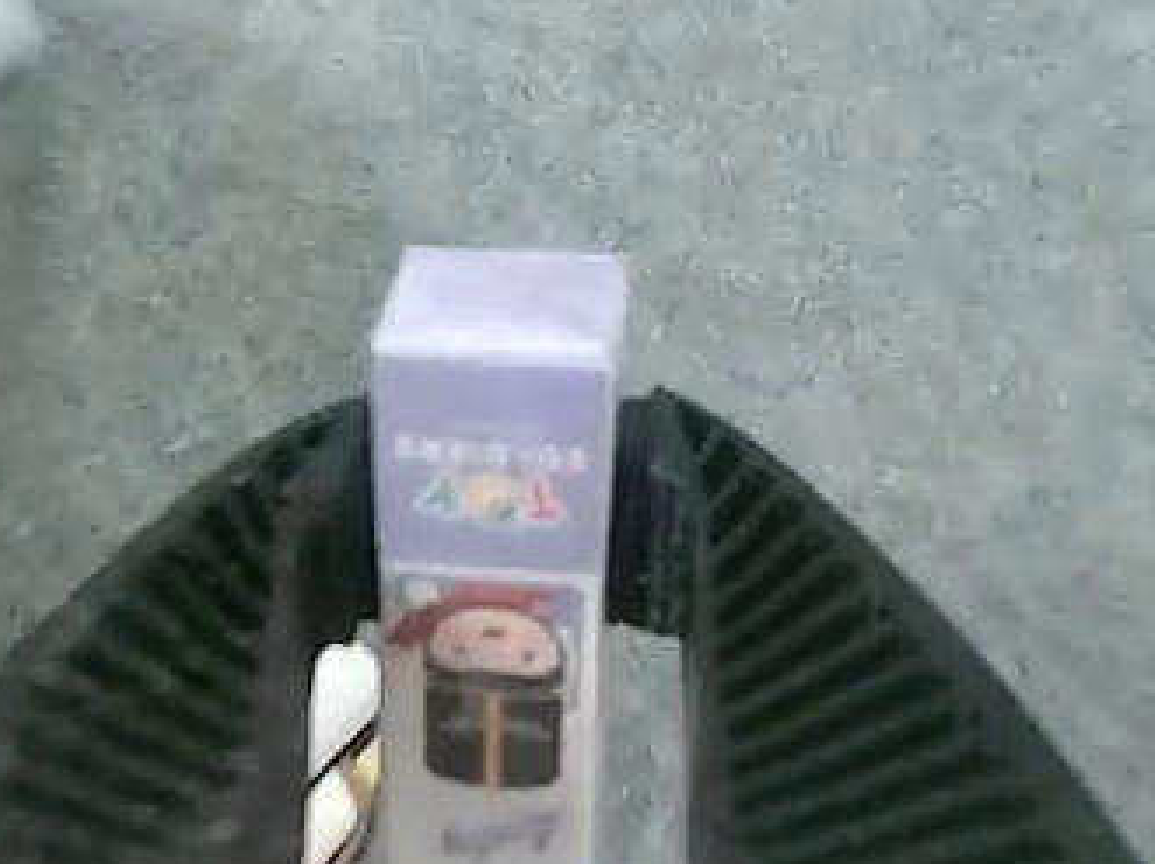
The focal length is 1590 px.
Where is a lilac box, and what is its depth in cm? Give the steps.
Position in the image: (495, 344)
Edge pixels: (384, 624), (597, 635)
Size in pixels = √((597 - 384)² + (635 - 624)²) = 213 px
Real size ≈ 1.7 cm
Depth = focal length × real size / size in pixels = 1590 × 1.7 / 213 = 12.7 cm
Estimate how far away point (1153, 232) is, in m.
0.323
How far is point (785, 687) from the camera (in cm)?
9.9
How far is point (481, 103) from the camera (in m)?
0.310
